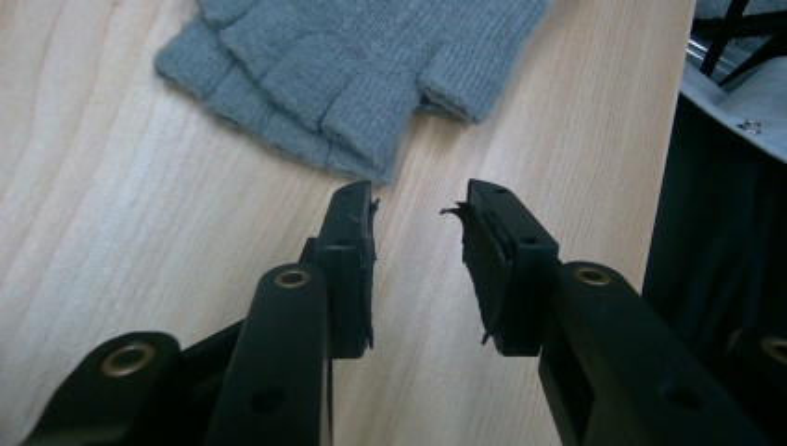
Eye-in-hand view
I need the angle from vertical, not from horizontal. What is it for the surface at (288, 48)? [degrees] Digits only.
81
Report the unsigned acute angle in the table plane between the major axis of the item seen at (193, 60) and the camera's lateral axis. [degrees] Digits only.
35
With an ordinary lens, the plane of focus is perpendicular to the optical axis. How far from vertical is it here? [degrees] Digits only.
74
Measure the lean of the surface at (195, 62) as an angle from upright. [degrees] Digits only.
86
